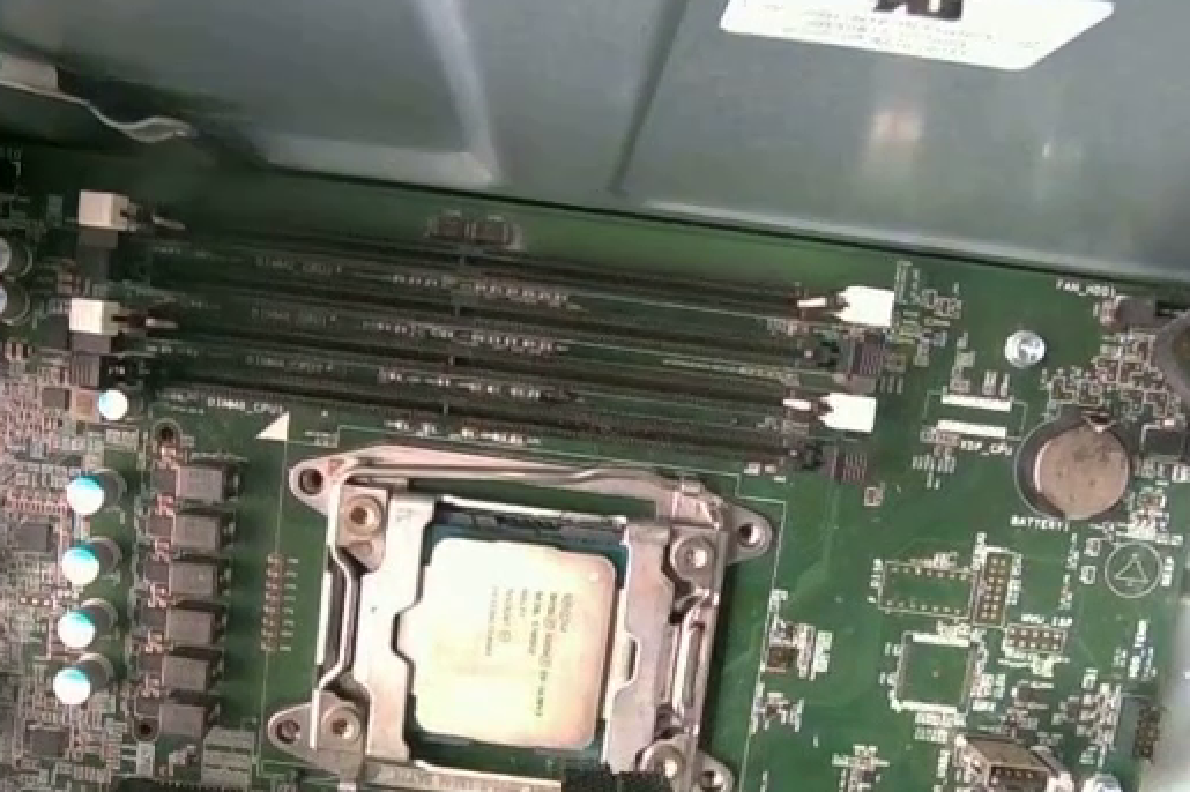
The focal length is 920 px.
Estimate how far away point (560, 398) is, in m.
0.195
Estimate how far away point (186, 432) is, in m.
0.198
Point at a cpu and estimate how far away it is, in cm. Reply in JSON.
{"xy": [509, 636], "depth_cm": 19.4}
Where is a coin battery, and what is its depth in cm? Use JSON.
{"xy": [1084, 465], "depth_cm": 19.3}
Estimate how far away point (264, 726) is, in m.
0.205
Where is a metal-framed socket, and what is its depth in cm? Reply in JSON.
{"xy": [345, 527], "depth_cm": 19.3}
